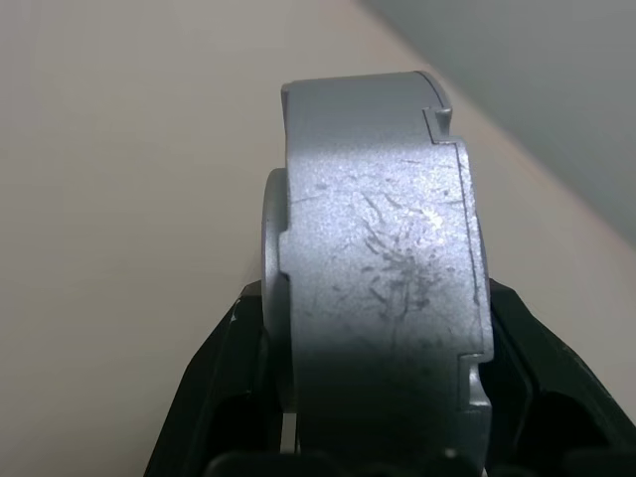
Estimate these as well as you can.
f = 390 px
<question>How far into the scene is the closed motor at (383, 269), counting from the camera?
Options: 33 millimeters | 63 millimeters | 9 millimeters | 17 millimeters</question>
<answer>63 millimeters</answer>
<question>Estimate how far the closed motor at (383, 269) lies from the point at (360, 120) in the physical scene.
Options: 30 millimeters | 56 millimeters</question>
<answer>30 millimeters</answer>
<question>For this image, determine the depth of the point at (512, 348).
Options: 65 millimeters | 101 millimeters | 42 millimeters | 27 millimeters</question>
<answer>65 millimeters</answer>
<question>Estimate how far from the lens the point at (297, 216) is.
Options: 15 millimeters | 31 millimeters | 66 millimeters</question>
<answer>66 millimeters</answer>
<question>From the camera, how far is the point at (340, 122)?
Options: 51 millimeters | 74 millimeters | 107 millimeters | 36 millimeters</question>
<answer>74 millimeters</answer>
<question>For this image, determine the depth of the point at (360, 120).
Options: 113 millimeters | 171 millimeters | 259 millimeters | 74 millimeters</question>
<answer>74 millimeters</answer>
